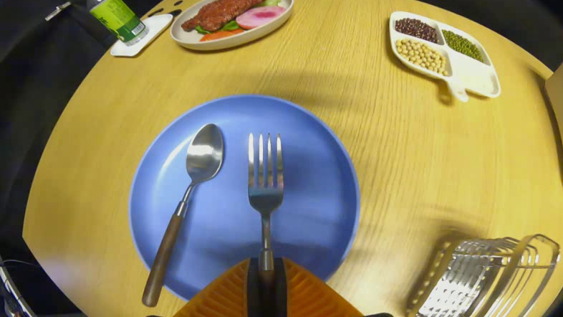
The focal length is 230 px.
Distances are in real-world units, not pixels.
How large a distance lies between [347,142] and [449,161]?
0.11 metres

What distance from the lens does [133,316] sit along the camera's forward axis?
0.16 m

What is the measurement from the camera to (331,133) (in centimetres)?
18.7

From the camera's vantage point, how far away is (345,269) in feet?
0.54

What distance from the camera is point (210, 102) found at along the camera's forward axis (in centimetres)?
21.5

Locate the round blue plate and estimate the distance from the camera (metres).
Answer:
(321, 154), 0.197 metres

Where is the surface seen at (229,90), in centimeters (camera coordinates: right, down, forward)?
(-5.9, -9.1, 25.6)

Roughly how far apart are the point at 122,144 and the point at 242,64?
193 mm

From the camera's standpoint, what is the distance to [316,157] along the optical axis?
0.648 ft

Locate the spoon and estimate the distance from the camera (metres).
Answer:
(205, 155), 0.209 metres

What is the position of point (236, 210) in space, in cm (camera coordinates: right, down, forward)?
(-3.7, 5.0, 18.9)

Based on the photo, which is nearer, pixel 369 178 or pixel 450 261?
pixel 450 261

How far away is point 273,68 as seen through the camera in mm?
260

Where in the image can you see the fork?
[266, 180]

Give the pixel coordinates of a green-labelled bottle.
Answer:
(114,12)

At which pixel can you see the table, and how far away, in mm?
(414, 154), 193 mm

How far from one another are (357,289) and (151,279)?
0.17m

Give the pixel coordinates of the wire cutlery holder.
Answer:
[482,291]

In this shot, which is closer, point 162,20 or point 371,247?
point 371,247

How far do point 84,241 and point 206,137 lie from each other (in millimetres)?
232

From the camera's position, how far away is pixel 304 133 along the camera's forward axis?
206 millimetres

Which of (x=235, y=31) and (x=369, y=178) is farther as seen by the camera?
(x=235, y=31)

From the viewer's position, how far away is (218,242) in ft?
0.59
